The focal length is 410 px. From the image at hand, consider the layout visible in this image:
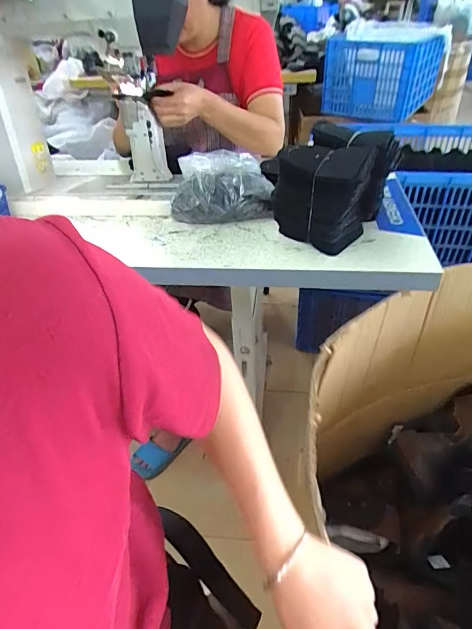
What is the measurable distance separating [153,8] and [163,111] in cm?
17.5

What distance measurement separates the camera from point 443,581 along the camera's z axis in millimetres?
793

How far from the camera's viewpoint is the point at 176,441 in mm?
1330

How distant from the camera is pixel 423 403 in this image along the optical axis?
1016 millimetres

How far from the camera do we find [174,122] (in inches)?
34.21

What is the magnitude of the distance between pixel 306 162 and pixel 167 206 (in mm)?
298

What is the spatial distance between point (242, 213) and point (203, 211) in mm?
77

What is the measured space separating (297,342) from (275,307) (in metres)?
0.30

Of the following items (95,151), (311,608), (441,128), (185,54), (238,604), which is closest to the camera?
(311,608)

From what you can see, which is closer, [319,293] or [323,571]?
[323,571]

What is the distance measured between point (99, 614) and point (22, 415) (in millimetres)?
143

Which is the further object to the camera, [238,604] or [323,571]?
[238,604]

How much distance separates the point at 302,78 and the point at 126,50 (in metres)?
1.24

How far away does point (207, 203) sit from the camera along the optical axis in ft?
2.54

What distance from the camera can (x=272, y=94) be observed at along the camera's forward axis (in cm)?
99.9

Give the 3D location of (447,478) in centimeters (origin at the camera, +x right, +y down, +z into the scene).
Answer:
(52.8, 41.0, 102.0)

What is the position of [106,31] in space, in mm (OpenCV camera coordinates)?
(-225, -490, 705)

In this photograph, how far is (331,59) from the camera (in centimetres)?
175.4

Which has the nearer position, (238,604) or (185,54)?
(238,604)

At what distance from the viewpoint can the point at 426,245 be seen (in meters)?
0.72

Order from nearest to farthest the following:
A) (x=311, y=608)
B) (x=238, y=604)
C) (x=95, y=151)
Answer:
(x=311, y=608), (x=238, y=604), (x=95, y=151)

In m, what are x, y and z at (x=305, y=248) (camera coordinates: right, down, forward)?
(0.126, -0.119, 0.736)

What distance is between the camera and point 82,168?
3.507 feet
